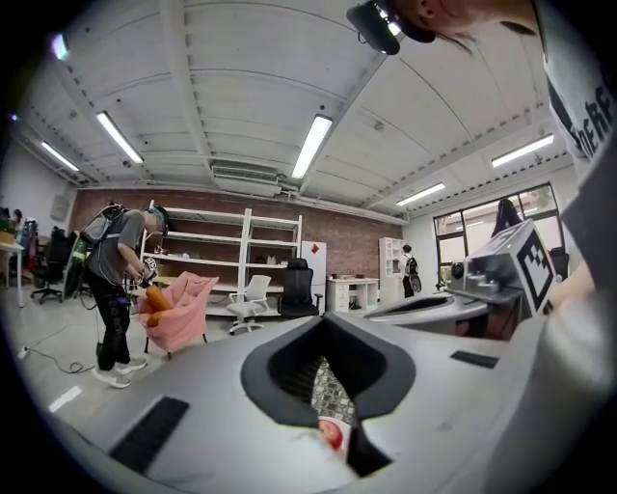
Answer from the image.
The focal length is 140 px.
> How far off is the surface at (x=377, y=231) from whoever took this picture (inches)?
Depth: 153.1 inches.
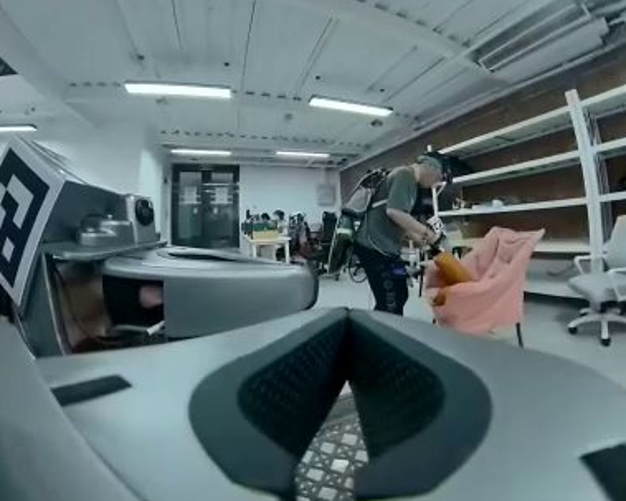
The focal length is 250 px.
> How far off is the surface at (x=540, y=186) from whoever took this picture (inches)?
Depth: 75.0 inches.
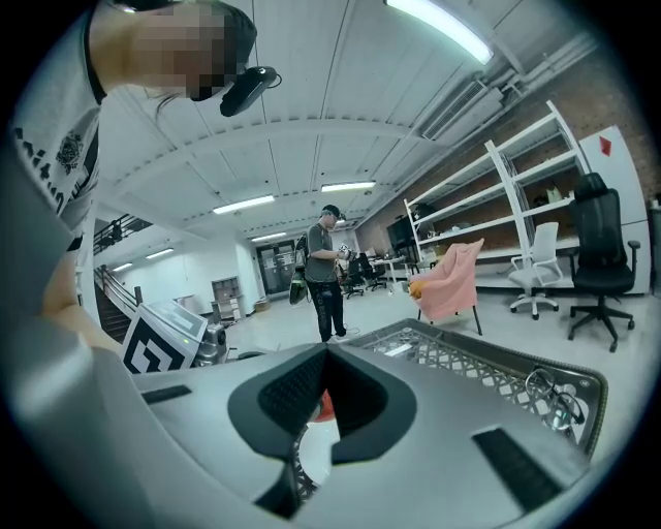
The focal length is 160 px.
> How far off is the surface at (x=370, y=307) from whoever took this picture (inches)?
Depth: 105.5 inches.
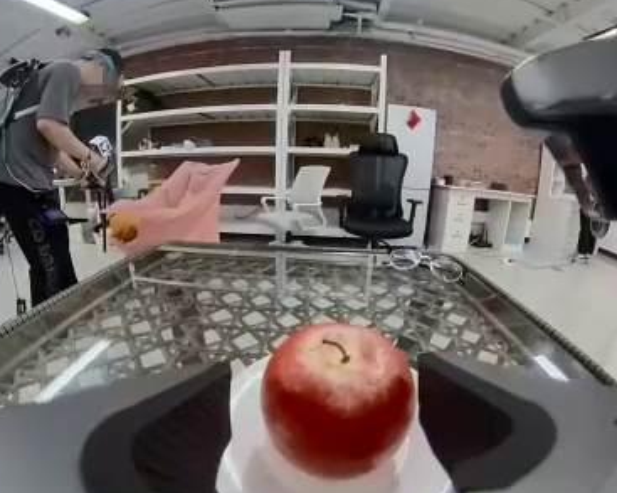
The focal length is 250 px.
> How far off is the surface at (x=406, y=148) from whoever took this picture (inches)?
Depth: 85.1 inches.
